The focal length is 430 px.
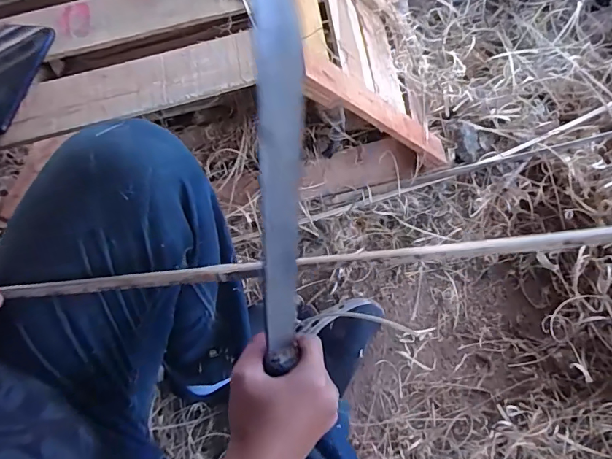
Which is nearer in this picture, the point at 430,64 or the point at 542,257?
the point at 542,257

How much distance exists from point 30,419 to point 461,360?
0.590 metres

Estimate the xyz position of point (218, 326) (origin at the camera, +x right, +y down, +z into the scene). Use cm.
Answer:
(-11.6, 13.2, 59.4)

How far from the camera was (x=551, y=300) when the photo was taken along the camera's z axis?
708 mm

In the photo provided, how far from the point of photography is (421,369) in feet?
2.275

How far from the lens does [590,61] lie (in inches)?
30.58

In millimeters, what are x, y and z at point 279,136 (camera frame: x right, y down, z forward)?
(-15, -56, 272)

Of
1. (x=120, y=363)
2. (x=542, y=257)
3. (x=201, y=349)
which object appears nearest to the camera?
(x=120, y=363)

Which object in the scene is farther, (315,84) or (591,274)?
(591,274)

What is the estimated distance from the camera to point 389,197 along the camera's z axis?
0.771 metres

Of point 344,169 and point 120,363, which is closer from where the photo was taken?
point 120,363

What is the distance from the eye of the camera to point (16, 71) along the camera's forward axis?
571mm

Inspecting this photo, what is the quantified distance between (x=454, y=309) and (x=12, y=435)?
2.029 feet

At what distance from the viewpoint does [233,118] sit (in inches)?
32.85

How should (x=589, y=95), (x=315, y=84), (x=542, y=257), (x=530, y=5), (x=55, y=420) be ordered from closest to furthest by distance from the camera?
(x=55, y=420)
(x=315, y=84)
(x=542, y=257)
(x=589, y=95)
(x=530, y=5)

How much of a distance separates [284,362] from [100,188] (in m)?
0.202

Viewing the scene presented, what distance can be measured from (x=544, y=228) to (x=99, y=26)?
0.734 metres

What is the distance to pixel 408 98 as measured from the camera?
2.433 feet

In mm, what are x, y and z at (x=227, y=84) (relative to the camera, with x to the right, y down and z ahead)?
(-85, -162, 506)

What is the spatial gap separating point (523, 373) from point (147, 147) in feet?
2.128

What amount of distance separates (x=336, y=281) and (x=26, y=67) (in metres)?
0.525

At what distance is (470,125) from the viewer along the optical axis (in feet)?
2.553

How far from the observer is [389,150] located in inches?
30.63
